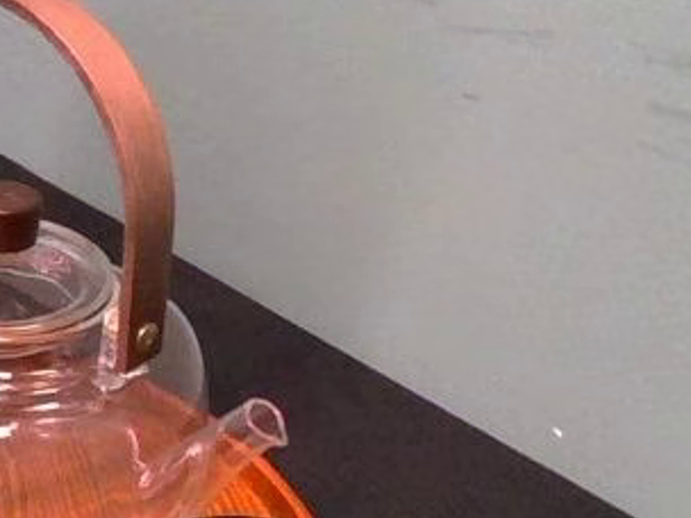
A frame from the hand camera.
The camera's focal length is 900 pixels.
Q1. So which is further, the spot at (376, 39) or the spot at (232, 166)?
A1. the spot at (232, 166)

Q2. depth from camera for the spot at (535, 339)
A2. 41 cm

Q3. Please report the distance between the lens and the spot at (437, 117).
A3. 42 cm

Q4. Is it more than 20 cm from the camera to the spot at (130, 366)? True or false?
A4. true

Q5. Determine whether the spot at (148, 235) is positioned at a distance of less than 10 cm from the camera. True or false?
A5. false

